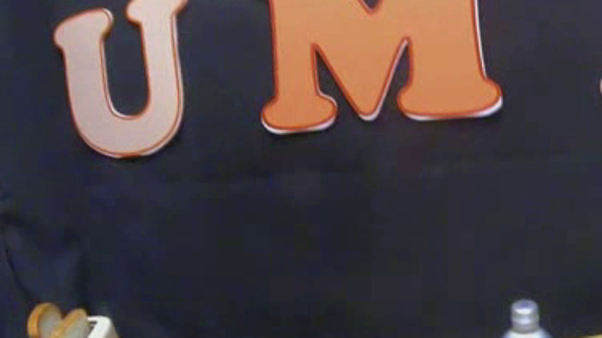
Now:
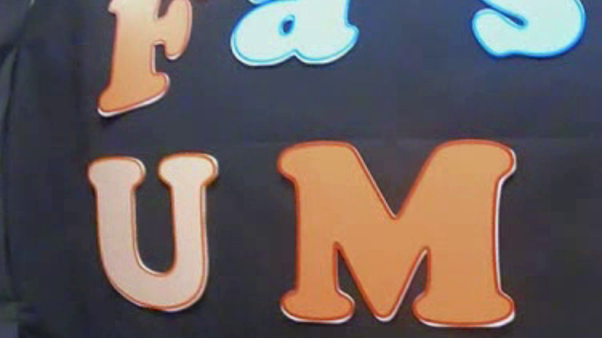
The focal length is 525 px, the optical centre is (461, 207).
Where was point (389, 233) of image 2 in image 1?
[368, 27]
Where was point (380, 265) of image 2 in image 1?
[360, 61]
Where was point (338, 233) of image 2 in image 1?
[315, 34]
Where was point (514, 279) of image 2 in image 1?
[499, 66]
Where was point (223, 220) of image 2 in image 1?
[195, 46]
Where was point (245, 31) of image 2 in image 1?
out of view
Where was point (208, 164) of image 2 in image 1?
out of view
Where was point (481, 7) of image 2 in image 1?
out of view
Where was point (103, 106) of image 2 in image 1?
out of view
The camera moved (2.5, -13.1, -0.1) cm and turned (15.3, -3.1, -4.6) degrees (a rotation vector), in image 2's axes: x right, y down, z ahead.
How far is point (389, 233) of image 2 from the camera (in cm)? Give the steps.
In image 1: (368, 27)
Lens distortion: too large to triangulate
Depth by eye: about 74.7 cm
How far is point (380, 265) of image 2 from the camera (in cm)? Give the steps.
In image 1: (360, 61)
Lens distortion: too large to triangulate
Depth by eye: about 74.5 cm
